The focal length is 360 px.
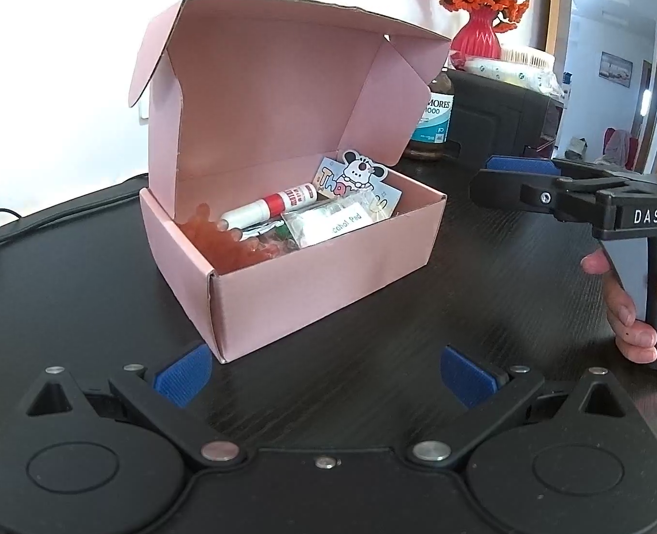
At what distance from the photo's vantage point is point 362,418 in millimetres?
158

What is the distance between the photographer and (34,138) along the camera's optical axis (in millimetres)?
274

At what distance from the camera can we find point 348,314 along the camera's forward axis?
0.219 meters

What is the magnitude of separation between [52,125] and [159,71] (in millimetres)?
271

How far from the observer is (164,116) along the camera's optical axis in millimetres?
151

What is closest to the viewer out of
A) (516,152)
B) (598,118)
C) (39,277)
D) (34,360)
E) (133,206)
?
(34,360)

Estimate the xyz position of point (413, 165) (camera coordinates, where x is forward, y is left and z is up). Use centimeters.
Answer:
(49.4, -12.3, 14.6)

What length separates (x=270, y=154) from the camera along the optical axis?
0.259m

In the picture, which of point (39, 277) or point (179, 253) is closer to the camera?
point (179, 253)

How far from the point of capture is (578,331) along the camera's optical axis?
0.215 metres

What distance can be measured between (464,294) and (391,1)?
0.614 metres

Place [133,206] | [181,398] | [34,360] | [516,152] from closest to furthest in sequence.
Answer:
[181,398], [34,360], [133,206], [516,152]

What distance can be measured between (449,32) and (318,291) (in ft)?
2.773

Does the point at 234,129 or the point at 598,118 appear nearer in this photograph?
the point at 234,129

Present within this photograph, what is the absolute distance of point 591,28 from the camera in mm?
2642

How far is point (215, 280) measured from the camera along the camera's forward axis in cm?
14.7

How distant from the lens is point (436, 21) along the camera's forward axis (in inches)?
26.51

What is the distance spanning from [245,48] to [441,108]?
14.53 inches

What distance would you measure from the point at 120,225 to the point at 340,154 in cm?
20.6

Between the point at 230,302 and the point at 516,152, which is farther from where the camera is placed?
the point at 516,152

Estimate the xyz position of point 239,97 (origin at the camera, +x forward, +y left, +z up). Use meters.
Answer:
(0.200, 0.055, 0.104)

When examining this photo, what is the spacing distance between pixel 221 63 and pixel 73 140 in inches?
10.51

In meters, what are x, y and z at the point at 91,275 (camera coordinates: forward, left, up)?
(0.225, 0.175, -0.007)
